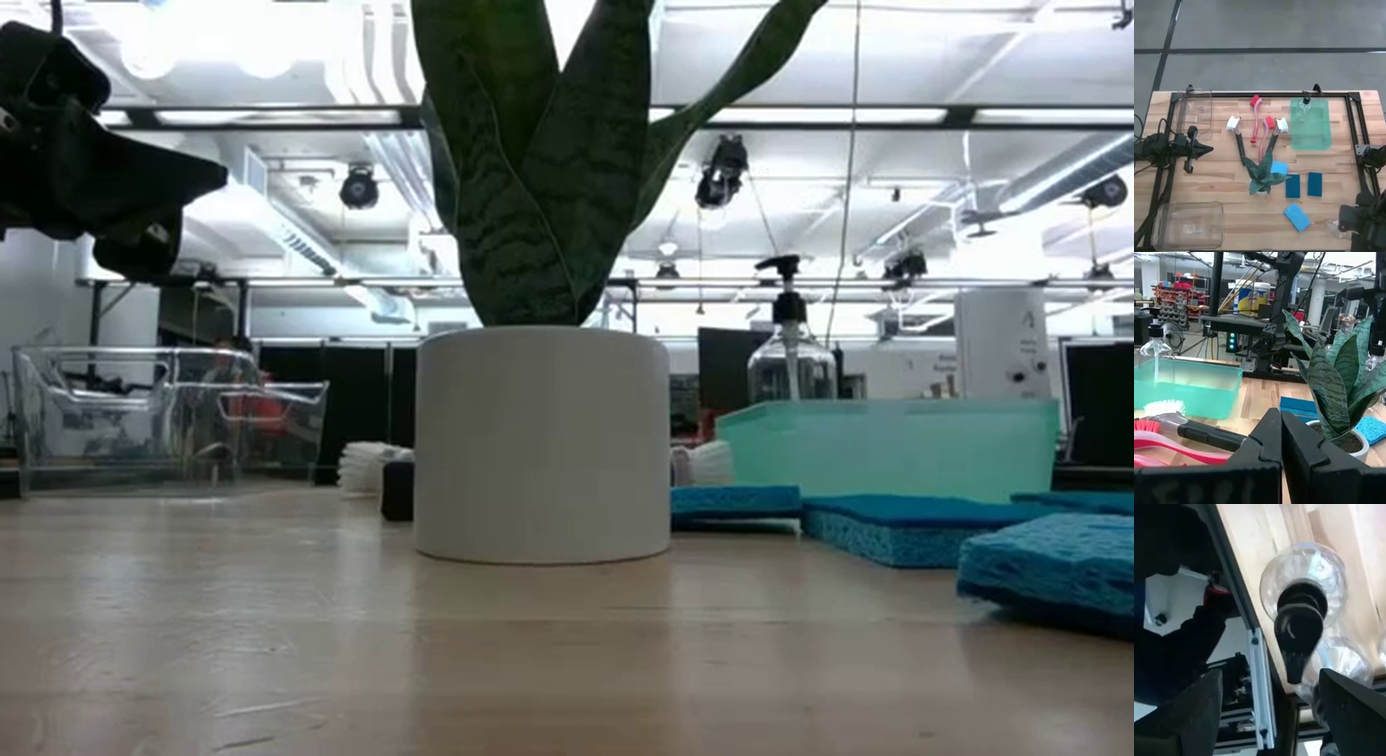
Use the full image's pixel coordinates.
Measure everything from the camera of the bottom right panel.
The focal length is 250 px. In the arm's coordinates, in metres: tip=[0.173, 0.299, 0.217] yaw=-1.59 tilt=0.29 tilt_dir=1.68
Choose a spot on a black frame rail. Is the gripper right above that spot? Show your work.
Black frame rail: pixel (1232, 574)
Going straight down, the gripper lands at: (1312, 588)
Gap right in the picture ≈ -0.103 m
Gap up in the picture ≈ 0.013 m
Picture right, in the arm's axes = (cos(yaw), sin(yaw)) = (cos(-1.59), sin(-1.59)) = (-0.019, -1.000)
Picture up, in the arm's axes = (-sin(yaw), cos(yaw)) = (1.000, -0.019)
Move = gap right × picture right + gap up × picture up = -0.103 × (-0.019, -1.000) + 0.013 × (1.000, -0.019) = (0.015, 0.103) m
Target = tip + move = (0.173, 0.299) + (0.015, 0.103) = (0.188, 0.402) m
Distance to move = √(0.015² + 0.103²) = 0.104 m
Lined up (within 0.02 m)? 0.104 ≥ 0.02, so no
